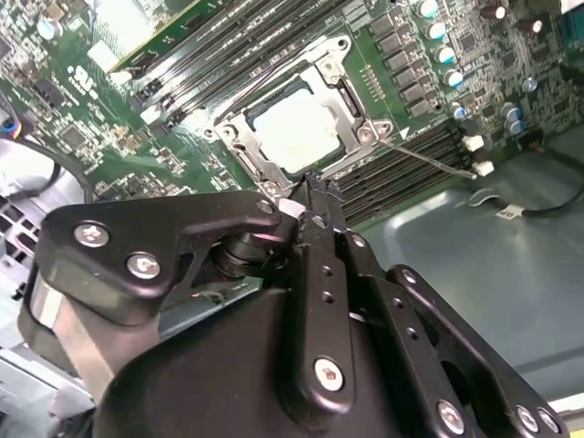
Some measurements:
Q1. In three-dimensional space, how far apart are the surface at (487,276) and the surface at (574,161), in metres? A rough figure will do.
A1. 0.08 metres.

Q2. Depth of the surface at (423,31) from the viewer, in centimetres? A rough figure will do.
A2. 19 centimetres.

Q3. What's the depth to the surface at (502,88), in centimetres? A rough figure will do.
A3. 21 centimetres.

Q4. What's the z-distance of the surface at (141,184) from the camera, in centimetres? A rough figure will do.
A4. 25 centimetres.

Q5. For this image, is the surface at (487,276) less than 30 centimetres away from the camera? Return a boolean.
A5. True

